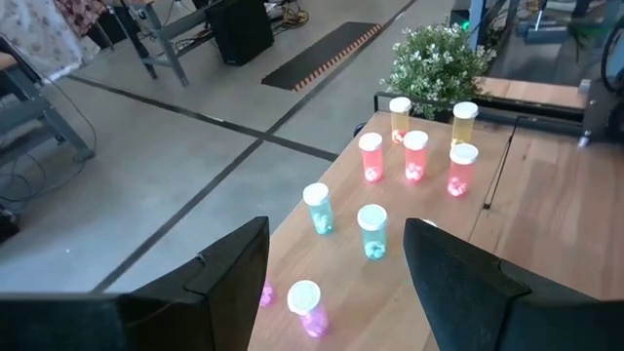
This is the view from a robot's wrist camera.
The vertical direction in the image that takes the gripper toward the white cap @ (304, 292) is down.
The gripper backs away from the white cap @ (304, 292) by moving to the right.
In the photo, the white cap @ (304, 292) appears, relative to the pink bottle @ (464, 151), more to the left.
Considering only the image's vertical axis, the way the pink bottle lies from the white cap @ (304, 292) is up.
